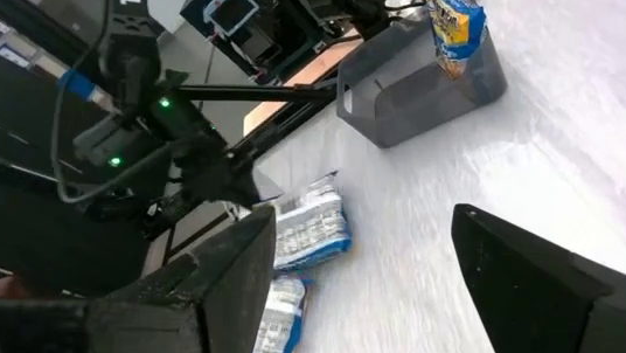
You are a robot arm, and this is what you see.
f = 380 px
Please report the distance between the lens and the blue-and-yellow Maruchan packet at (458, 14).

38.6 centimetres

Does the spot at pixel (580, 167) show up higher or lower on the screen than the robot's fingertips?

higher

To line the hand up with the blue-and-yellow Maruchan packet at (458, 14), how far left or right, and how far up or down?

right 12.5 centimetres / up 5.5 centimetres

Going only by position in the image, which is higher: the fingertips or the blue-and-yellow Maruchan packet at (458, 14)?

the blue-and-yellow Maruchan packet at (458, 14)

